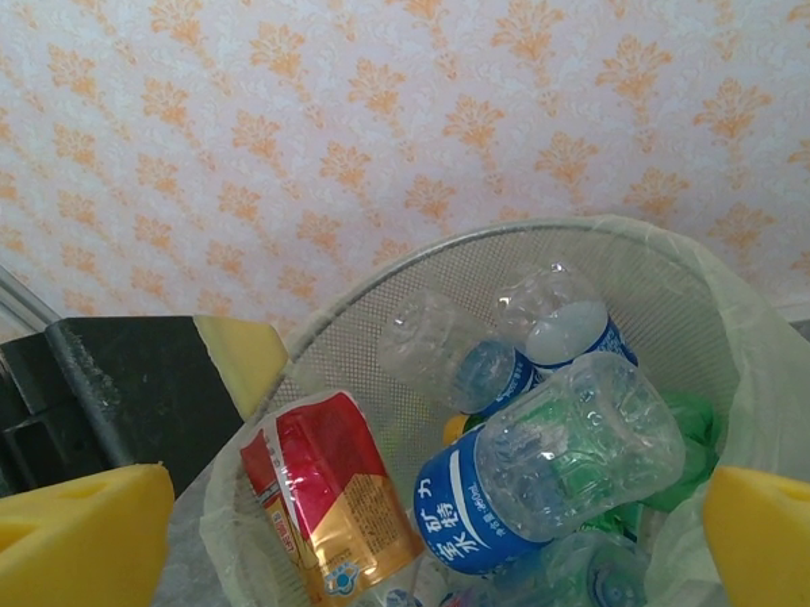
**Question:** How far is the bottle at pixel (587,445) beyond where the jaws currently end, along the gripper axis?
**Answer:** 9.3 centimeters.

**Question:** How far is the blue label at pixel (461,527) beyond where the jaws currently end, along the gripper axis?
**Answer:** 9.6 centimeters.

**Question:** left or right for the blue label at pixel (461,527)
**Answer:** Right.

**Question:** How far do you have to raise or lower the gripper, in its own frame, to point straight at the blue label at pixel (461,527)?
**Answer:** Down: 12.3 centimeters.

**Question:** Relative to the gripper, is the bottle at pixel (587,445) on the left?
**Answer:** No.

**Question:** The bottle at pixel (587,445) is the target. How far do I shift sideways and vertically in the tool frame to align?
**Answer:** Right: 5.9 centimeters / down: 7.3 centimeters.

